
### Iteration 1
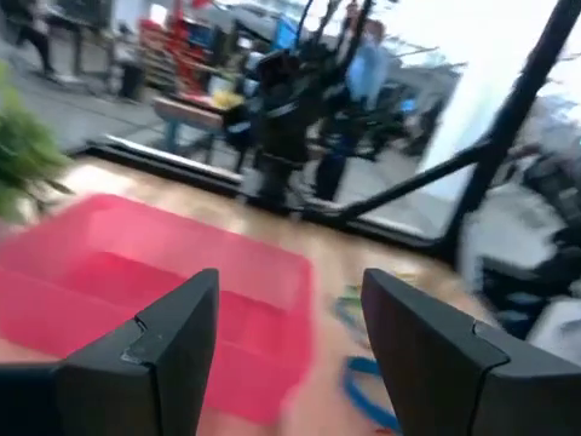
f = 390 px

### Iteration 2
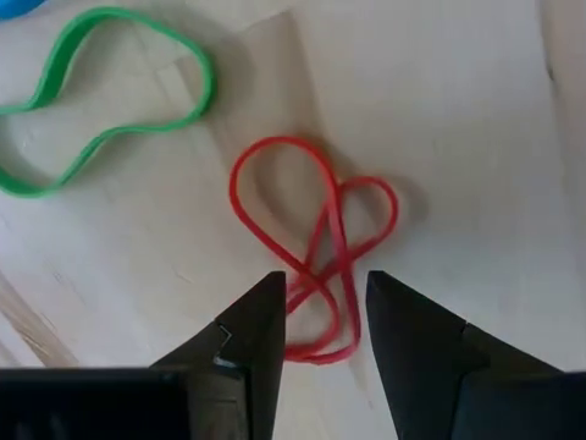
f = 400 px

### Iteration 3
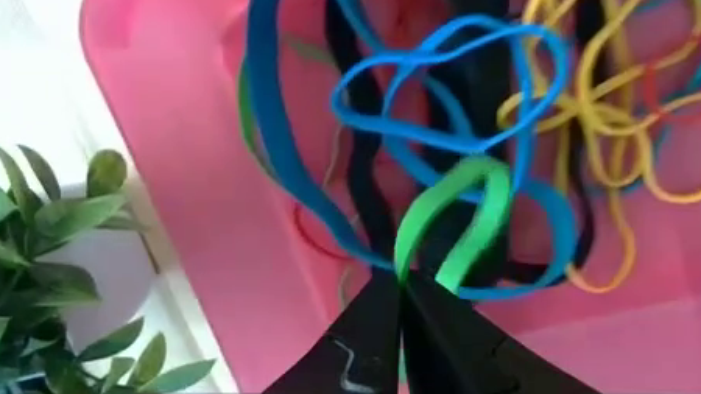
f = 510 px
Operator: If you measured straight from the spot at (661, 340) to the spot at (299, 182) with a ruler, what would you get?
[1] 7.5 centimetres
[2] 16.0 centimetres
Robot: [2] 16.0 centimetres
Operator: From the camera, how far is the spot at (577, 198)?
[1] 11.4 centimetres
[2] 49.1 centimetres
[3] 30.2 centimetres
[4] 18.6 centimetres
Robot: [4] 18.6 centimetres
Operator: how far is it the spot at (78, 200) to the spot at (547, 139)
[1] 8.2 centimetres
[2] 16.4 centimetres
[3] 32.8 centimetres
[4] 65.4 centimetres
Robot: [2] 16.4 centimetres
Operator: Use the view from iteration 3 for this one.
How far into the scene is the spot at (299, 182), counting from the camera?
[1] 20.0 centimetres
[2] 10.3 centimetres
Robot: [1] 20.0 centimetres
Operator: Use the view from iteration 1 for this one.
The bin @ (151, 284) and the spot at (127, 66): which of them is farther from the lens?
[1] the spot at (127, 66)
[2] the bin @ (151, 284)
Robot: [1] the spot at (127, 66)
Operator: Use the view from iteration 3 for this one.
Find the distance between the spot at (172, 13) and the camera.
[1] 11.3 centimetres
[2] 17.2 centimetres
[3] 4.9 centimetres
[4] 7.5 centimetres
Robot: [2] 17.2 centimetres
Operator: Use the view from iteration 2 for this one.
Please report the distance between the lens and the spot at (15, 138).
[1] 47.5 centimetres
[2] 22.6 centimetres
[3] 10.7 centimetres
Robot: [3] 10.7 centimetres
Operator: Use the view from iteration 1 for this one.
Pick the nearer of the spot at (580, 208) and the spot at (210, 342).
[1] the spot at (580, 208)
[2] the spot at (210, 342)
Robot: [2] the spot at (210, 342)
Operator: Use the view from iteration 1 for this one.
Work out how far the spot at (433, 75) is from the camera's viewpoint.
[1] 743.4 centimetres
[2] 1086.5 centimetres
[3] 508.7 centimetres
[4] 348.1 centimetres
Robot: [4] 348.1 centimetres
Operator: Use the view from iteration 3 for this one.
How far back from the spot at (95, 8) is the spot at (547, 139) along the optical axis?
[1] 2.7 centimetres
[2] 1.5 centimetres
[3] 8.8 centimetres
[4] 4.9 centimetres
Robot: [1] 2.7 centimetres
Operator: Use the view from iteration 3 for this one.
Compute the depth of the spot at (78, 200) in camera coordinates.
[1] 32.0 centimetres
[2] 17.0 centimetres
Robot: [2] 17.0 centimetres
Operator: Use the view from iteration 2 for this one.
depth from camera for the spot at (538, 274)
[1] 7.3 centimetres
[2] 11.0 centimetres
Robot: [2] 11.0 centimetres
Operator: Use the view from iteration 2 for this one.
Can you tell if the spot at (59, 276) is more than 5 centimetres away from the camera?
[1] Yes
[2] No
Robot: [1] Yes
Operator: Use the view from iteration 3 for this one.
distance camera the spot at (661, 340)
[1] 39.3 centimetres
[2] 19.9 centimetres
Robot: [2] 19.9 centimetres
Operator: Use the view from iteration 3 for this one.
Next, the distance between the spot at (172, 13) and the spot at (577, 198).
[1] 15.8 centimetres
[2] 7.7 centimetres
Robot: [1] 15.8 centimetres
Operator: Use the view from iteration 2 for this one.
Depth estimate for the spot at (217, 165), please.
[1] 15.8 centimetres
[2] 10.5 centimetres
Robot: [2] 10.5 centimetres
